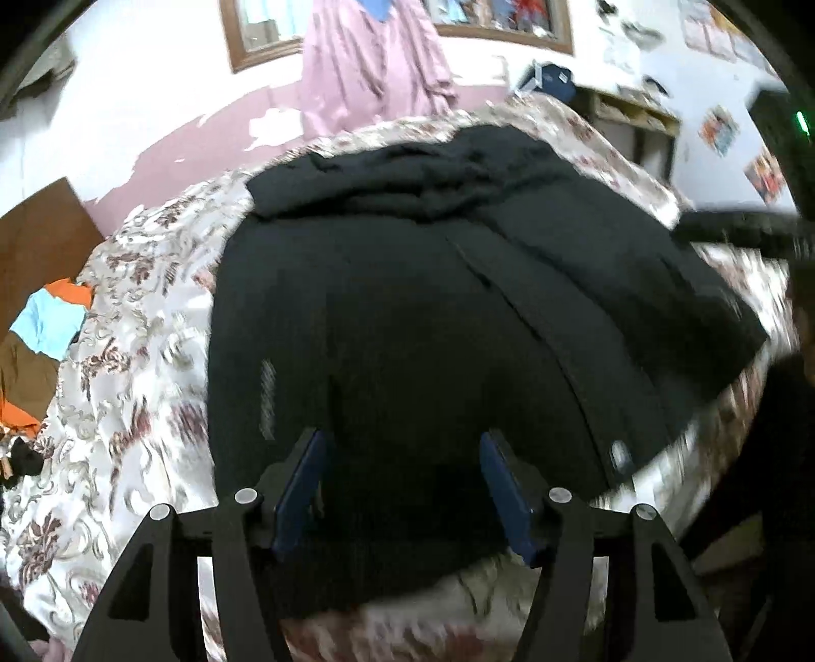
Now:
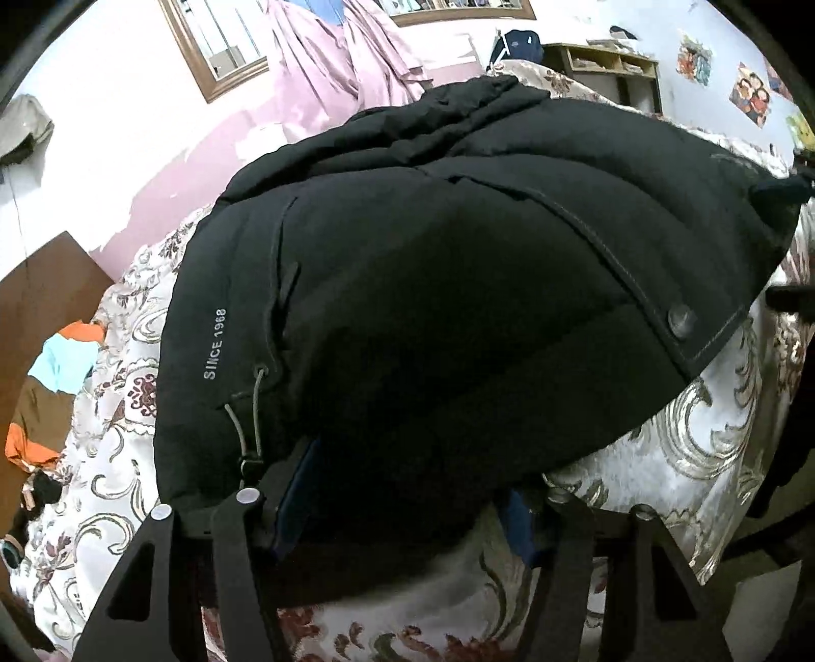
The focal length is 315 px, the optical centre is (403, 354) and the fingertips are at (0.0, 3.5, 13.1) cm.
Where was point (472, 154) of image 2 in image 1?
[497, 233]
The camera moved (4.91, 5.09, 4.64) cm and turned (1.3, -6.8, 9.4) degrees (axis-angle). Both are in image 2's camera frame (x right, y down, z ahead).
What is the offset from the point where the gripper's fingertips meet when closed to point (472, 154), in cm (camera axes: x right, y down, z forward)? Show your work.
Same point in image 1: (497, 233)
Lens distortion: too large to triangulate
Estimated depth ≈ 25.3 cm
Right of the camera ≈ 6.7 cm
Down from the camera ≈ -19.2 cm
Offset = (right, down, depth) − fingertips = (6.7, -19.2, 25.3) − (0.0, 3.5, 13.1) = (6.7, -22.7, 12.2) cm
Between the fingers? no
